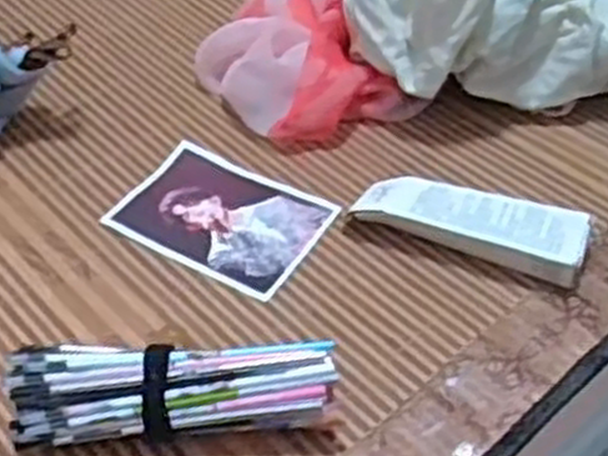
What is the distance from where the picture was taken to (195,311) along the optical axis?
0.48 meters

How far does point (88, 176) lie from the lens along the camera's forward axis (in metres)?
0.55

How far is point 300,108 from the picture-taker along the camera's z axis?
557mm

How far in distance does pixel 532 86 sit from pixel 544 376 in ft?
0.67

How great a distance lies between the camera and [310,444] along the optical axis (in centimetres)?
42.3

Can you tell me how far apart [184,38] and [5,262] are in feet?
0.71

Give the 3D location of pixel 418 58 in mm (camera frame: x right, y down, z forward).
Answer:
(67, -99, 549)

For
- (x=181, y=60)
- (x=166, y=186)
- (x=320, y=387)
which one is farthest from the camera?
(x=181, y=60)

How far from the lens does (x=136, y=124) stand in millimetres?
582

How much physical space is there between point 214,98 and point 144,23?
0.10 m

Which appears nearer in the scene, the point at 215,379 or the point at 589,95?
the point at 215,379

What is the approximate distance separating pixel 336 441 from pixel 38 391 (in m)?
0.13

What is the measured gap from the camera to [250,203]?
53.0cm

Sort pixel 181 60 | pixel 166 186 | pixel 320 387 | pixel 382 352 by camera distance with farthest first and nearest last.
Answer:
pixel 181 60, pixel 166 186, pixel 382 352, pixel 320 387

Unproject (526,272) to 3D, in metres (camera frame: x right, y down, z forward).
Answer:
(0.114, 0.023, 0.481)

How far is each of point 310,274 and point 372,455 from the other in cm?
11.0

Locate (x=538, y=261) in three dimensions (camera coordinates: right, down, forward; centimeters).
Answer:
(11.7, 1.7, 46.7)

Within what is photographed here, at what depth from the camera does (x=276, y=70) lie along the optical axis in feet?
1.85

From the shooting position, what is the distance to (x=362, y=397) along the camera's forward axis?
43.9cm

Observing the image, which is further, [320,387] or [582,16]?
[582,16]

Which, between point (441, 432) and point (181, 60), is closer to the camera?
point (441, 432)

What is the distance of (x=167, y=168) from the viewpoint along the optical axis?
21.65 inches

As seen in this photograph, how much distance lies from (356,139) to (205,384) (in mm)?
213
